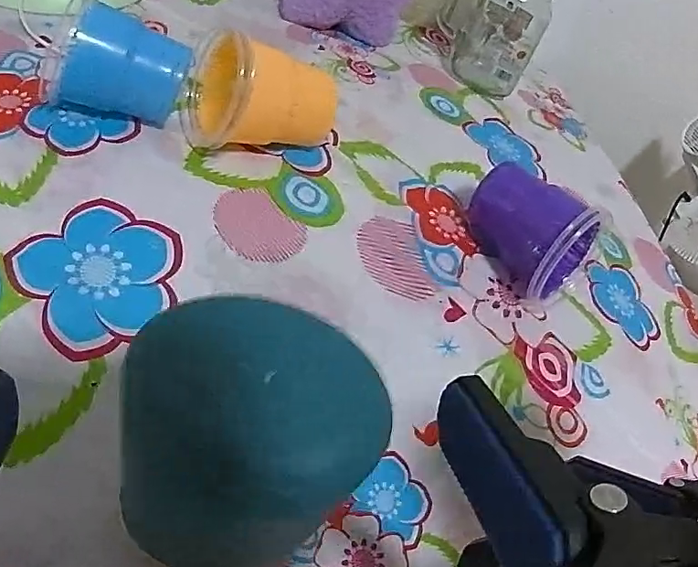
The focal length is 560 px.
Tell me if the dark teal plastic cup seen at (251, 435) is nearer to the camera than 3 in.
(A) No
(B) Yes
A
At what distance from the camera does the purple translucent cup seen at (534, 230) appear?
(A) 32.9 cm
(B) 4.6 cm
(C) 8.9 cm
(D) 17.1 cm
A
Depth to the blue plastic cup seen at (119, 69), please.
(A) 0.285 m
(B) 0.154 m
A
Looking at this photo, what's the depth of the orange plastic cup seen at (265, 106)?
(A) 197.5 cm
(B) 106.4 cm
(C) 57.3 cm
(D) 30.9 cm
D
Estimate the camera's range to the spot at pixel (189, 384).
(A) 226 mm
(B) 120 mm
B
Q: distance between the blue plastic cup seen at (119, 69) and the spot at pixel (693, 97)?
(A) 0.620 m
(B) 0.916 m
B
